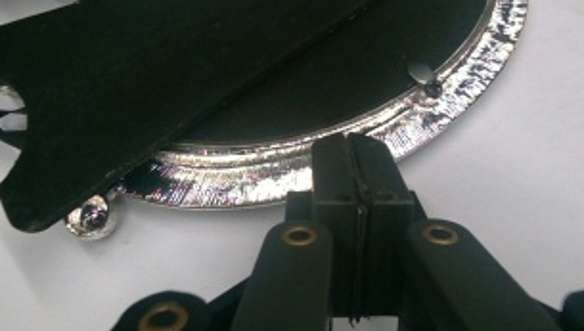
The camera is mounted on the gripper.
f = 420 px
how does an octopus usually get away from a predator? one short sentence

It often squirts ink and jets away through the water.

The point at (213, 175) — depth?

It's about 0.093 meters away.

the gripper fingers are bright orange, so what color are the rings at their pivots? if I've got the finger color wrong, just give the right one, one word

Black

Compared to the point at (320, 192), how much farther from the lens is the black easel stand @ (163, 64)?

Estimated 0.026 meters.

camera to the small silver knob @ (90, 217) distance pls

The small silver knob @ (90, 217) sits about 0.105 meters away.

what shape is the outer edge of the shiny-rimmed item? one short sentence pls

Its outer edge is curved, like part of a circle or oval.

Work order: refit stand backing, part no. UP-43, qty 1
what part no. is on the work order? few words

Part no. UP-43

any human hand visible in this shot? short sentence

No, there's no human hand in view.

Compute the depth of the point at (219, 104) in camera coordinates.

I'd estimate 0.096 meters.

